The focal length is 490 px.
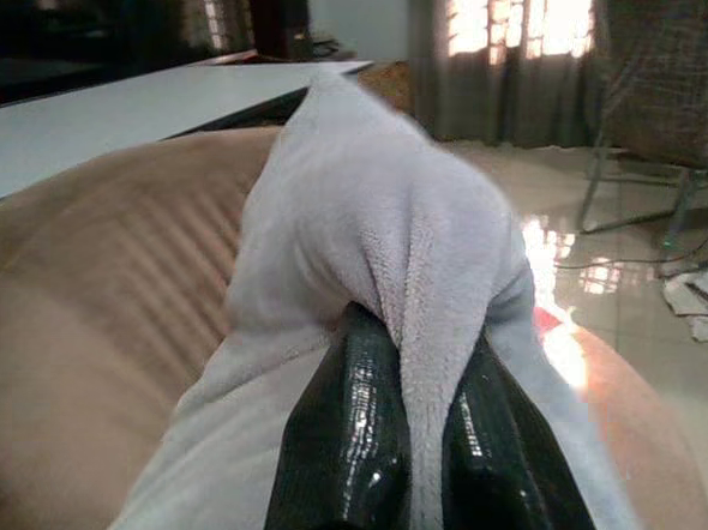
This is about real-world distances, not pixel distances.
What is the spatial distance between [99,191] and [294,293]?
497 millimetres

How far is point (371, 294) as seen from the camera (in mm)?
81

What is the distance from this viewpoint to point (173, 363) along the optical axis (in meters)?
0.502

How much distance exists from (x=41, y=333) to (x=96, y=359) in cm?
4.7

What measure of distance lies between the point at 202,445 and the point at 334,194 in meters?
0.070

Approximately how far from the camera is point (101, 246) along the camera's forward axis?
50.0cm

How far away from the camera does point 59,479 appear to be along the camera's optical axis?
312 millimetres

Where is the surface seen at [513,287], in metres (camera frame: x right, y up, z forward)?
(0.028, -0.004, 0.087)

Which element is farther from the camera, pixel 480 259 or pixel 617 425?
pixel 617 425

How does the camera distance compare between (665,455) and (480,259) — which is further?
(665,455)

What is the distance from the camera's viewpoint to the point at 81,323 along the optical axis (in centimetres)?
43.7

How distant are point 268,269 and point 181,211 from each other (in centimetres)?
48.2

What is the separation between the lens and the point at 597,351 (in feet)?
2.132

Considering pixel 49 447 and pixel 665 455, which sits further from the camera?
pixel 665 455

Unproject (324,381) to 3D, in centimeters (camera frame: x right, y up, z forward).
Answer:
(-0.4, -1.6, 6.7)

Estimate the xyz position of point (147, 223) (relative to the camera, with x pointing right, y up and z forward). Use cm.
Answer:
(-22.8, 4.5, 54.3)

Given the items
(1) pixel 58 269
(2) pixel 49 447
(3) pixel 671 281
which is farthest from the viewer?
(3) pixel 671 281

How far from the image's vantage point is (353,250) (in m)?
0.090

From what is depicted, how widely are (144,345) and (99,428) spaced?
0.377 feet

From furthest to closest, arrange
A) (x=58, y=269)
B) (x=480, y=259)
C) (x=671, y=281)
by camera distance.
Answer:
(x=671, y=281) > (x=58, y=269) > (x=480, y=259)

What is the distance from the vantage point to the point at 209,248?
58.4 centimetres

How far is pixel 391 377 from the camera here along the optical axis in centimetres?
6.7

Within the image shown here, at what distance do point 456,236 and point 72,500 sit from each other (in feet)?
1.097
